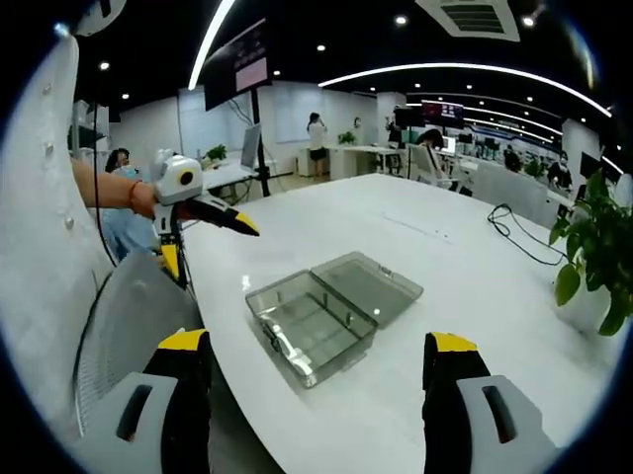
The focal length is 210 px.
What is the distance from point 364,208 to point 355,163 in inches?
147.92

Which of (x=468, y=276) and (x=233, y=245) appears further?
(x=233, y=245)

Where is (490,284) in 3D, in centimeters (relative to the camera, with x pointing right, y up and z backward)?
(36.0, -9.1, -31.6)

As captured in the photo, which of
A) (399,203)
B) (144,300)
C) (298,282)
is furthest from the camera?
(399,203)

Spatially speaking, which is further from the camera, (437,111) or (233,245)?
(437,111)

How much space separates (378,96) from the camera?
16.413 ft

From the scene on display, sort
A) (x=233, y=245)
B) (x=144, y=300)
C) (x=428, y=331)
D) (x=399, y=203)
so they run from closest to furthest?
(x=144, y=300)
(x=428, y=331)
(x=233, y=245)
(x=399, y=203)

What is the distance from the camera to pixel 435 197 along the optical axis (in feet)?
2.76

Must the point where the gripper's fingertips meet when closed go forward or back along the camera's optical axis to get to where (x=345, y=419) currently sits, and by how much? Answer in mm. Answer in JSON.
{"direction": "forward", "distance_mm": 39}

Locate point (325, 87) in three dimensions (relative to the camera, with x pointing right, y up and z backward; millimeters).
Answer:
(257, 4368, -4760)

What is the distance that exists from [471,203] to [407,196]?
318 millimetres

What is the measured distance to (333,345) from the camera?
260 millimetres

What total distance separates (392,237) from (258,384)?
17.91 inches

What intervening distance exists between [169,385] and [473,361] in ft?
0.57

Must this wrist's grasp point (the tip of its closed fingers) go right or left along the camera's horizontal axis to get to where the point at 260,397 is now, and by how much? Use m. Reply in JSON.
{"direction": "left", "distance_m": 0.071}

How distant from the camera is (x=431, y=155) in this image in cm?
165.7

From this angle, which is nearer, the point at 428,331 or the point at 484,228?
the point at 428,331

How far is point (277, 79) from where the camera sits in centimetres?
410.1

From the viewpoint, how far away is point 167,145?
3521 millimetres

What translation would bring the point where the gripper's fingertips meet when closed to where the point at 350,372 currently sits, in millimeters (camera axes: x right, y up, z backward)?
(38, -103, -95)

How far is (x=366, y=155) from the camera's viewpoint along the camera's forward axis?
4.17 m

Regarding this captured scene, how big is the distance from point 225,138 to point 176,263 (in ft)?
16.54

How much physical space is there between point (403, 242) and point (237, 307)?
406 mm

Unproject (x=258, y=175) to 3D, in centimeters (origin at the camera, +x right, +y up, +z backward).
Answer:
(-26.7, 30.2, -90.1)

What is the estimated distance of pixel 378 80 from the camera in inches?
170.24

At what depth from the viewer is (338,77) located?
4179mm

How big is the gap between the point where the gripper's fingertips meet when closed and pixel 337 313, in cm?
18.5
